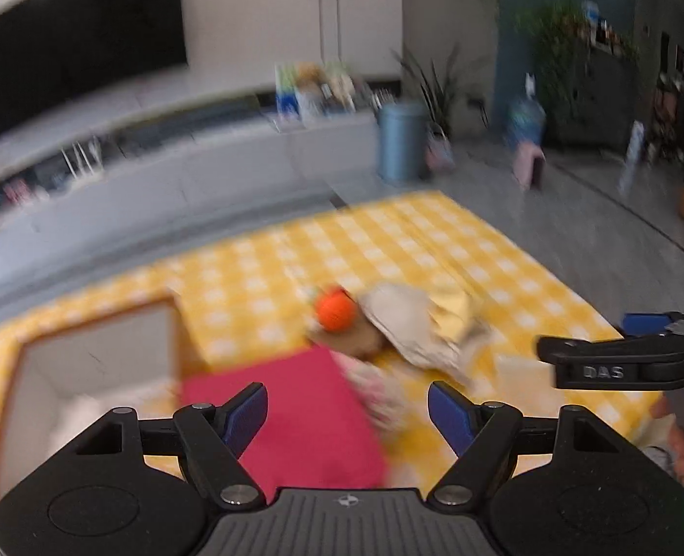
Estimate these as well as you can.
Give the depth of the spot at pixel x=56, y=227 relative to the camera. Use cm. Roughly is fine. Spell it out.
one hundred thirty centimetres

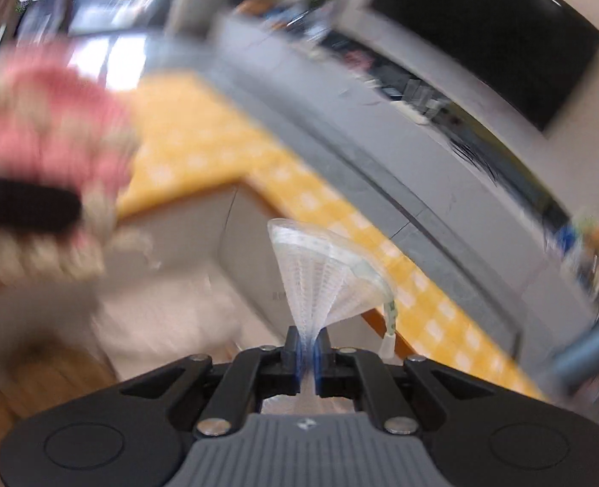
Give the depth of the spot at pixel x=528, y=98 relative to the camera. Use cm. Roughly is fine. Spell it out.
one hundred six centimetres

